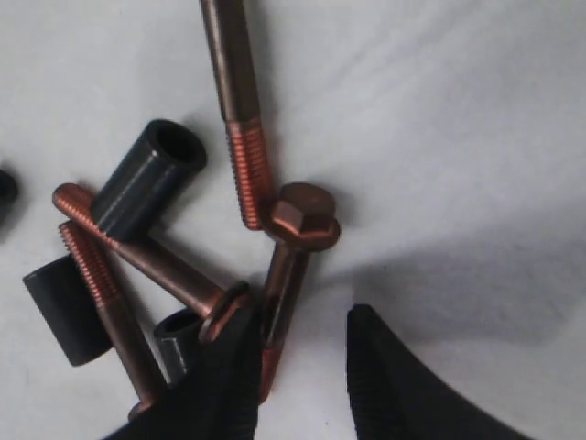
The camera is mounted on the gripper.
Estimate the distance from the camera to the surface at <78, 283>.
0.140 metres

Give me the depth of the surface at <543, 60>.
0.088 metres

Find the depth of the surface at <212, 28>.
0.097 metres

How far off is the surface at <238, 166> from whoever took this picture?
0.106 metres

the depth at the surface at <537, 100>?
0.090 metres

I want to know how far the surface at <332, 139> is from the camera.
0.107 metres

